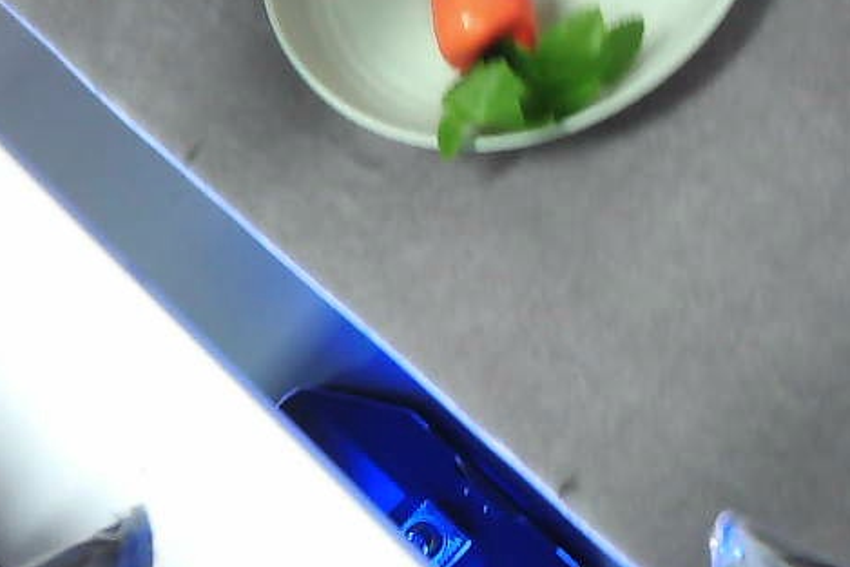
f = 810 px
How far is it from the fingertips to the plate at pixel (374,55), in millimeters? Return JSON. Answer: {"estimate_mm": 268}
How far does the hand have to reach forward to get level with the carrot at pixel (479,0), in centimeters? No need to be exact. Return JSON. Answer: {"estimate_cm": 21}
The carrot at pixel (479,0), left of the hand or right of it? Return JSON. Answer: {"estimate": "right"}
